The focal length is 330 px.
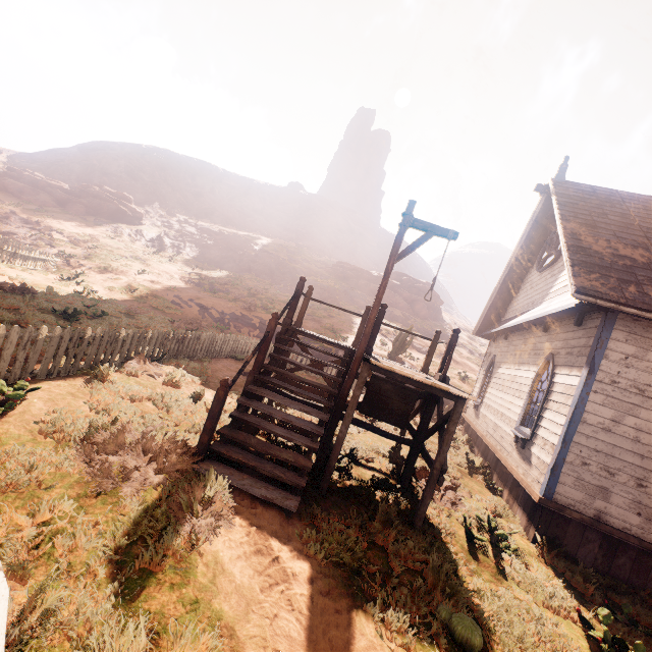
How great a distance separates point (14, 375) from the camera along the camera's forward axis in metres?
5.53

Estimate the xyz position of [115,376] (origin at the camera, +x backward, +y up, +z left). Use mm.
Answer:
(-7496, -1160, 4837)

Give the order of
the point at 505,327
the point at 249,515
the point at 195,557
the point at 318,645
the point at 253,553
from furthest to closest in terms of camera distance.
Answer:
the point at 505,327
the point at 249,515
the point at 253,553
the point at 195,557
the point at 318,645

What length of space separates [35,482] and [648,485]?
9.61 m

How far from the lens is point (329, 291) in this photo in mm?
40031

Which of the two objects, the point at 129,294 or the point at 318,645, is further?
the point at 129,294

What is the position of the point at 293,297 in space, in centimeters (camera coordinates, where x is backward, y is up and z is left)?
(-718, 62, 71)

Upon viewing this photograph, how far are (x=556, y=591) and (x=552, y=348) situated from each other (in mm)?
5526

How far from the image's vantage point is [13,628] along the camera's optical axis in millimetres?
2293

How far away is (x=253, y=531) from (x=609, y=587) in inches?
264

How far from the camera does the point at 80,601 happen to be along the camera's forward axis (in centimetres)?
250

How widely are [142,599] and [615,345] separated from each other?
831cm

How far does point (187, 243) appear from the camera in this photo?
44.0 meters

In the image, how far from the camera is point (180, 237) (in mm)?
44750

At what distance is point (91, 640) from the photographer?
2.27m

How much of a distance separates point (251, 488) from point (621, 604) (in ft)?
19.5

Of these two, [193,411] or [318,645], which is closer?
[318,645]

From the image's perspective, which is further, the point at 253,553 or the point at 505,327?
the point at 505,327

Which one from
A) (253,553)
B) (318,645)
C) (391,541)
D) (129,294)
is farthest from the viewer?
(129,294)

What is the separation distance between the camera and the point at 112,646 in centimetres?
208

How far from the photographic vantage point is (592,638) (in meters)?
4.36

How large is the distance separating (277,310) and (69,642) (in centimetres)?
2610

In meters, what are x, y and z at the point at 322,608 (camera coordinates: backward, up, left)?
(-3.28, -2.84, 0.04)
